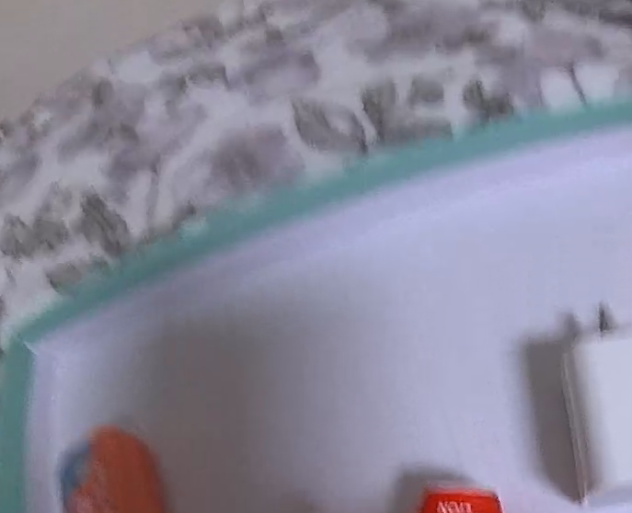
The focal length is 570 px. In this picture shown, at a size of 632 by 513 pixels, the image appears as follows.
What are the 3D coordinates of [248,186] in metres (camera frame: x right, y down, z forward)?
(-0.031, -0.033, 0.260)

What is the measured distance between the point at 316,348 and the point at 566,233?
0.316ft

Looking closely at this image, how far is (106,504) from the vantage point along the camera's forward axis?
16.2 cm

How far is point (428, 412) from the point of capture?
165mm

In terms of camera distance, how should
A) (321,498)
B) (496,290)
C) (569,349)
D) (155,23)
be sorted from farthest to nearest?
(155,23) > (496,290) > (321,498) > (569,349)

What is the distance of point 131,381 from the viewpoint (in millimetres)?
216

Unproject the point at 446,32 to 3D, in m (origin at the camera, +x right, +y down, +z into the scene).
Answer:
(0.064, -0.126, 0.290)

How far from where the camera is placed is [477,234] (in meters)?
0.20

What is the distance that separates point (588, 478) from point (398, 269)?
0.337 ft

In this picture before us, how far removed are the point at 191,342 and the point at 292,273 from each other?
0.05m

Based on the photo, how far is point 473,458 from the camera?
0.498ft

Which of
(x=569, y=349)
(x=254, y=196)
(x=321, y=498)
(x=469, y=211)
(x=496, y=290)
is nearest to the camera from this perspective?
(x=569, y=349)

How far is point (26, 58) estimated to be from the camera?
434mm

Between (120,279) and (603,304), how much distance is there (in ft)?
0.58

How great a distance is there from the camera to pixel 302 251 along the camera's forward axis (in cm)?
21.9

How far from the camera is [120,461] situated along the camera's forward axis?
0.17 meters

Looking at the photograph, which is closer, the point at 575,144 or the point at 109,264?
the point at 575,144

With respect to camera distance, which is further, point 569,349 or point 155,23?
point 155,23

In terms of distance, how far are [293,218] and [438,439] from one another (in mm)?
97

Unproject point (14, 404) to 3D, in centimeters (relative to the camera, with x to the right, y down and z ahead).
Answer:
(-12.8, 5.1, 20.7)

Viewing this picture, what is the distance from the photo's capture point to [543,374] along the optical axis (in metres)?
0.16

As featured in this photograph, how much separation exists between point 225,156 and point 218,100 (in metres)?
0.06
